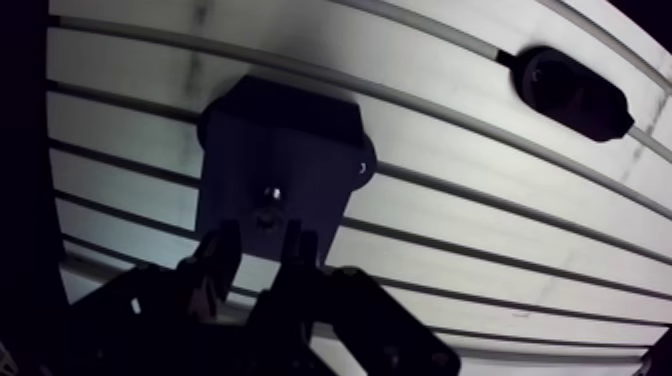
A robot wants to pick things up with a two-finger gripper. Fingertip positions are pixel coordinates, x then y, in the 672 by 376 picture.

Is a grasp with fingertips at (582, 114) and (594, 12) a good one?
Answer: No

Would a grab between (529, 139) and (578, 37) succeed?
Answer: Yes

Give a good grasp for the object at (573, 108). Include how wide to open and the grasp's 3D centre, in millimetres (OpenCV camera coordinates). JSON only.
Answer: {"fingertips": [[567, 149], [585, 50]], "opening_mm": 73, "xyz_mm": [168, -66, 217]}

